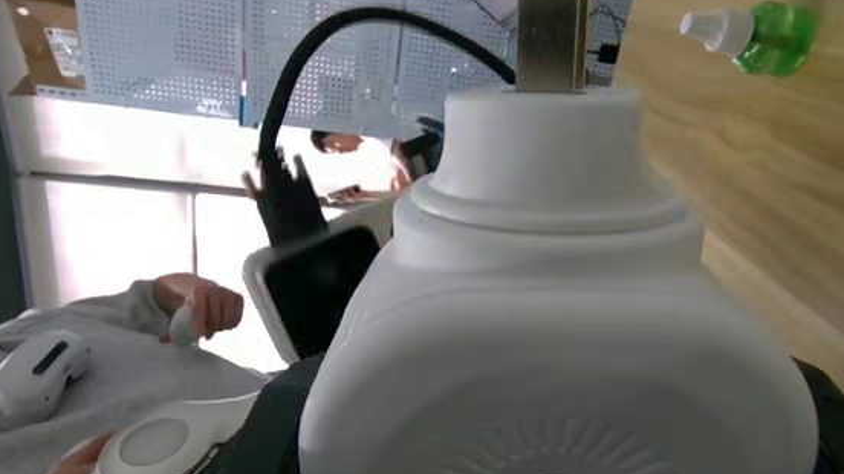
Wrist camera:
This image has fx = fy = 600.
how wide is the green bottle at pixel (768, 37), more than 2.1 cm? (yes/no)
yes
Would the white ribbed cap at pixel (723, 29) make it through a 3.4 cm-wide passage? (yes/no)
yes
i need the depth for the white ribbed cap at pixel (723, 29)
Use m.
0.360 m
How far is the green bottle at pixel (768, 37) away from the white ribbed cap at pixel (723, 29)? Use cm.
2.9 cm
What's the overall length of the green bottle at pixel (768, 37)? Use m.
0.072 m
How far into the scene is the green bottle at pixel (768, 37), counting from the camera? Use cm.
36.3 cm
